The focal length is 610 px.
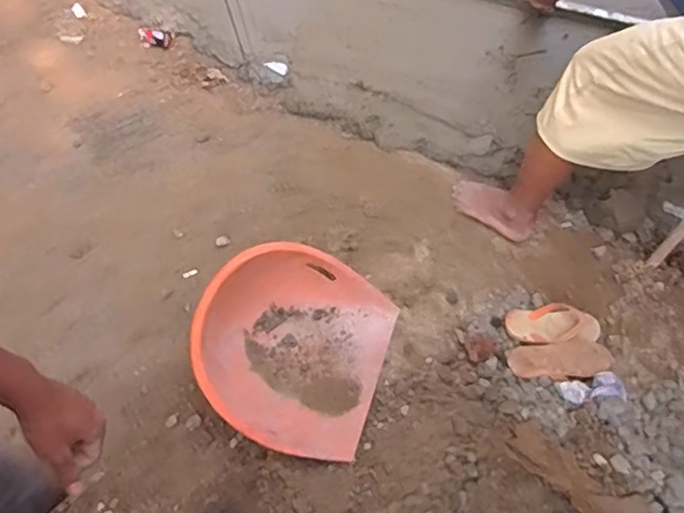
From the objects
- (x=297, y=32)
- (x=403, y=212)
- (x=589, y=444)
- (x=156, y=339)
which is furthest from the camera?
(x=297, y=32)

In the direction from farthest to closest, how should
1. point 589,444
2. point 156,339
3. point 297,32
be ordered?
1. point 297,32
2. point 156,339
3. point 589,444

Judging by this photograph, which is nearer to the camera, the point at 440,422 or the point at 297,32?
the point at 440,422

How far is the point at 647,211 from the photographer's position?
5.316ft

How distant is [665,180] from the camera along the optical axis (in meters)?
1.63

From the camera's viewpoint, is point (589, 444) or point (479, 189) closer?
point (589, 444)

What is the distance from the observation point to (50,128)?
5.577ft

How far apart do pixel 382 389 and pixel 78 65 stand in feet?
4.38

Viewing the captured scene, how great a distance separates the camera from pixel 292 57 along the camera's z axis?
1833 millimetres

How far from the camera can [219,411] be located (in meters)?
1.23

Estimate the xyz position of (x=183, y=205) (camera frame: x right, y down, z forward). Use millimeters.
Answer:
(-415, -133, 1589)

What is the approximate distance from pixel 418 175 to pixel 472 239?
0.23 m

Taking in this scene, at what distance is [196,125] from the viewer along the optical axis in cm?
171.9

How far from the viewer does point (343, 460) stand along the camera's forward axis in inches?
49.44

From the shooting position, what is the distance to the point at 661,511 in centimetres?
111.2

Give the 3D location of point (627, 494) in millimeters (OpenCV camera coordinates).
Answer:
(518, 432, 1102)

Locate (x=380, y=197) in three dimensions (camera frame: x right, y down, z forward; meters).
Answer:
(0.100, -0.153, 1.582)

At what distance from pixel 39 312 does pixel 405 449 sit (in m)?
0.93

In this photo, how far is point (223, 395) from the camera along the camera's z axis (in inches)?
50.66

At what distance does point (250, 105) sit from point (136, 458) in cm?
101.2

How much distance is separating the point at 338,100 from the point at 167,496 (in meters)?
1.13

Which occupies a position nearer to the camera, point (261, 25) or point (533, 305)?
point (533, 305)

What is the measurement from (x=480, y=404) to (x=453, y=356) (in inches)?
5.34
